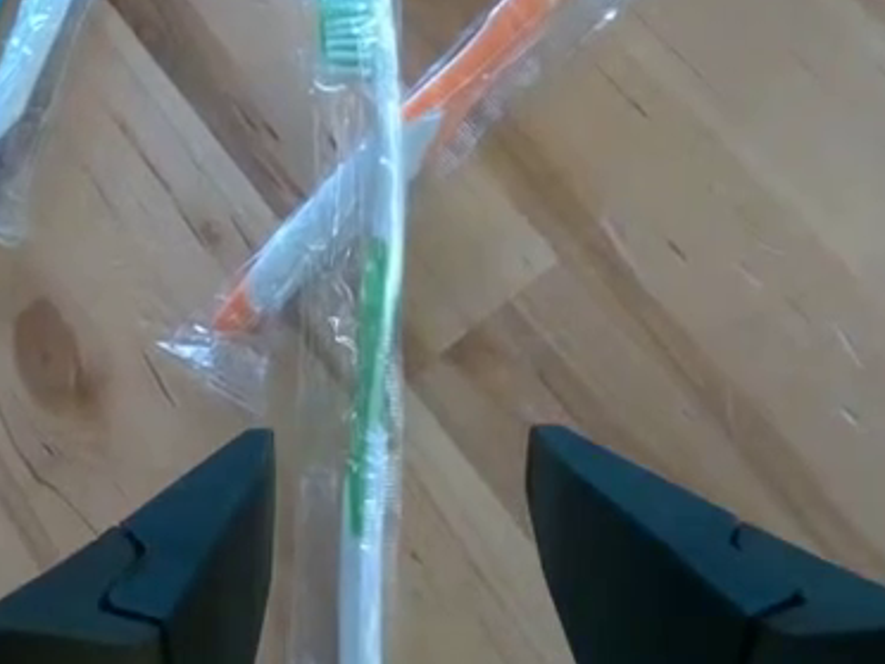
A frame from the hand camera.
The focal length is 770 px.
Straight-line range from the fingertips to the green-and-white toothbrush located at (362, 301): 6.5 cm.
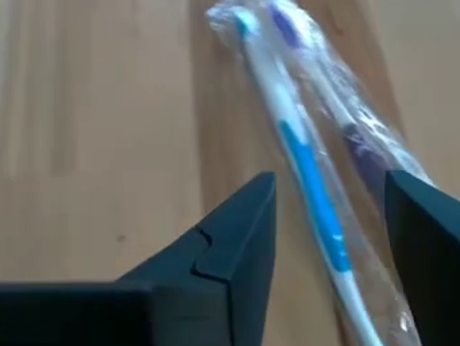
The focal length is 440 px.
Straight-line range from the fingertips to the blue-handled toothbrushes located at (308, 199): 6.1 cm.
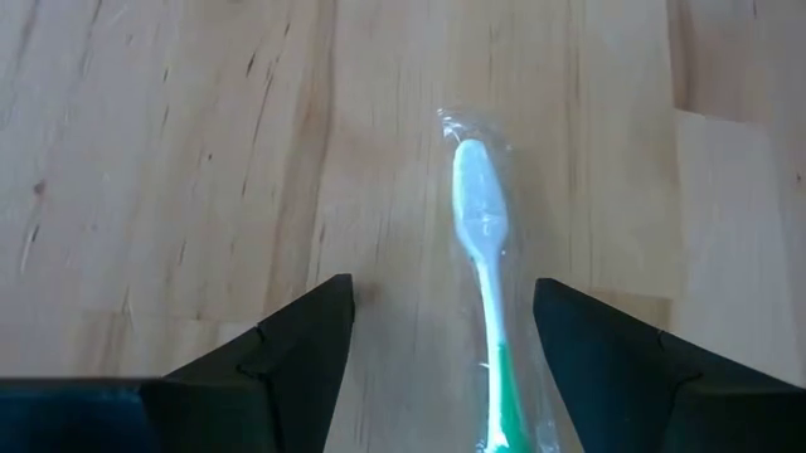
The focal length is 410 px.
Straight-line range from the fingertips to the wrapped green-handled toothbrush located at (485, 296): 1.2 cm.
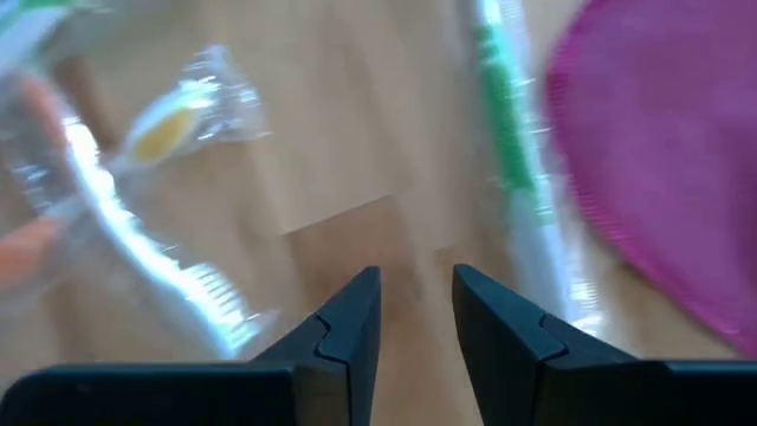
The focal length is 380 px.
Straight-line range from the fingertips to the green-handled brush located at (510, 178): 4.0 cm.
